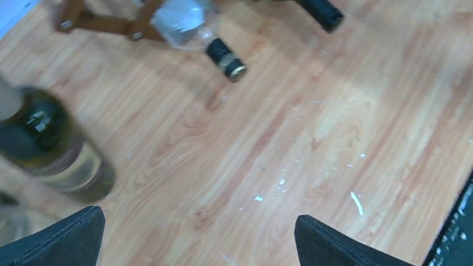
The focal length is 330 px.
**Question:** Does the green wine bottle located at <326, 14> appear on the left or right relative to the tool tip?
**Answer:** Right.

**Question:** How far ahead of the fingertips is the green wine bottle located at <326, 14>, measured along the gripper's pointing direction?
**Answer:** 0.365 meters.

